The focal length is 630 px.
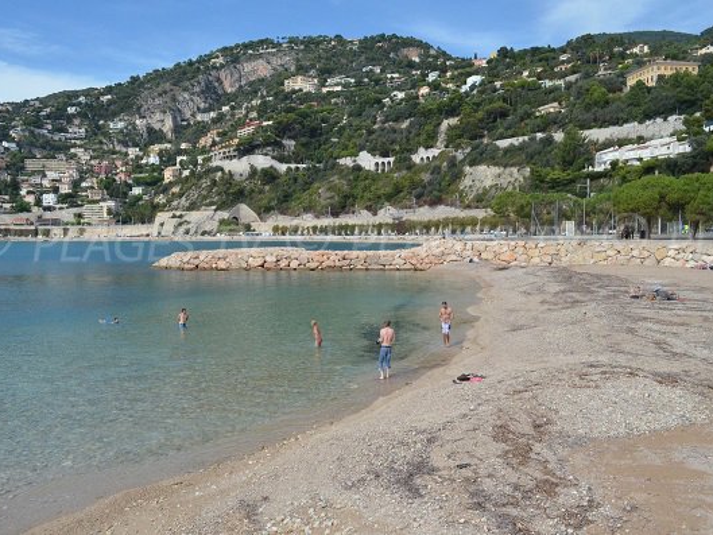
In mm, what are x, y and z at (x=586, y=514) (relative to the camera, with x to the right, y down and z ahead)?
(2191, 2346, 6047)

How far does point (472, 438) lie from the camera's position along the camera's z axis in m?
8.40

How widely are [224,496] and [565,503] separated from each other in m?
3.91

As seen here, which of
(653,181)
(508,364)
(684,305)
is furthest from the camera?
(653,181)

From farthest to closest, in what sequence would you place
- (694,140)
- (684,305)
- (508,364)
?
(694,140) → (684,305) → (508,364)

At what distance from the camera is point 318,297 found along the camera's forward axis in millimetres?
32132

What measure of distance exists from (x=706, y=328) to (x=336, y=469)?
41.7 feet

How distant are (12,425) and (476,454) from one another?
8711 millimetres

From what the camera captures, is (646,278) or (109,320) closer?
(109,320)

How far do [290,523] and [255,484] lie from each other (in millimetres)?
1551

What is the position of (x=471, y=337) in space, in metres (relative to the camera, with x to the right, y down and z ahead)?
(3.44, 2.10, 19.03)

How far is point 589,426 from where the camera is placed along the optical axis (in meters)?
8.80

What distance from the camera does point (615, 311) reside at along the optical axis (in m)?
19.5

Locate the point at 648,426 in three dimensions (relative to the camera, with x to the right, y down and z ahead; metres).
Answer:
(4.00, 2.18, 8.71)

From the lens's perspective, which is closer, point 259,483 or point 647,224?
point 259,483

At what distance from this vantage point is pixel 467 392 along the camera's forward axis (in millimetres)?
11286

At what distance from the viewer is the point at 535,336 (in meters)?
17.4

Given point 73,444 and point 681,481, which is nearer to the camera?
point 681,481

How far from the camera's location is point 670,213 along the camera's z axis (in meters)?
45.7

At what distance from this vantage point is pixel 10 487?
878 centimetres

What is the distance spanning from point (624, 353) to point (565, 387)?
3611 mm

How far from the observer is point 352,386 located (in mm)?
14016

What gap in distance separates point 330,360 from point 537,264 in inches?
1165
